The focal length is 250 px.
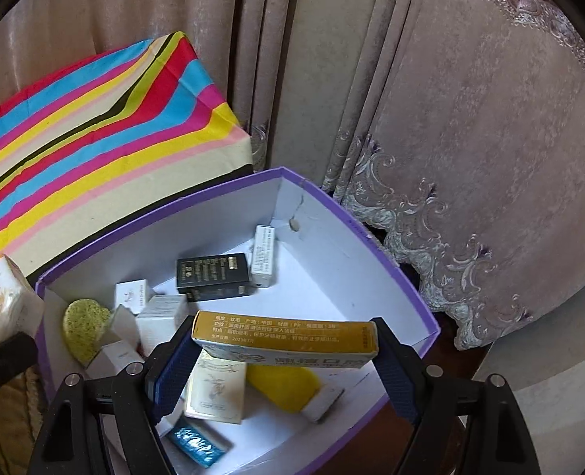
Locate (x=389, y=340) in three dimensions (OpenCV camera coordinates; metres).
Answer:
(0.040, 0.041, 0.087)

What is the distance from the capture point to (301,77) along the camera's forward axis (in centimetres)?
62.2

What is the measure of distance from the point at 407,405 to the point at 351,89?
0.911m

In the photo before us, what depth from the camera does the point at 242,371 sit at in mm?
186

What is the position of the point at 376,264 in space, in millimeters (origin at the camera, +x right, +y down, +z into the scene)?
(81, 25, 225)

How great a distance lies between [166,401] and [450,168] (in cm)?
80.4

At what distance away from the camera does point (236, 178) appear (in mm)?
261

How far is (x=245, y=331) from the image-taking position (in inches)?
3.63

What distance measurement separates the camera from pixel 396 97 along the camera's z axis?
2.073 ft

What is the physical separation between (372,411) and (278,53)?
72.1cm

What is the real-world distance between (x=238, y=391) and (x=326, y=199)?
0.202 meters

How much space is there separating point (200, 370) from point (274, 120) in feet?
2.330

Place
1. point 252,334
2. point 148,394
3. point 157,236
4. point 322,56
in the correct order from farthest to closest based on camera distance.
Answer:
point 322,56
point 157,236
point 252,334
point 148,394

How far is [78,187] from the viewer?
21.9cm

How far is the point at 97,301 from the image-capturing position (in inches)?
8.02

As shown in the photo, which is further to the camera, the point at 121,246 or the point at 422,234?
the point at 422,234

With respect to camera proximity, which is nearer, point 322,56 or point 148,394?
point 148,394

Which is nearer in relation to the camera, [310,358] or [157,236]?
[310,358]

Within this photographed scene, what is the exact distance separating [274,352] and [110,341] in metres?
0.188

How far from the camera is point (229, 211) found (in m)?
0.265

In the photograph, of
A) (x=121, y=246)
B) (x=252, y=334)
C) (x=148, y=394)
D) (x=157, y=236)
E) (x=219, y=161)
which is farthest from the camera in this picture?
(x=219, y=161)

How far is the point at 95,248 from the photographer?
6.68 inches

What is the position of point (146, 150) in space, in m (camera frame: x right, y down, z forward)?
(-0.197, -0.123, 0.278)
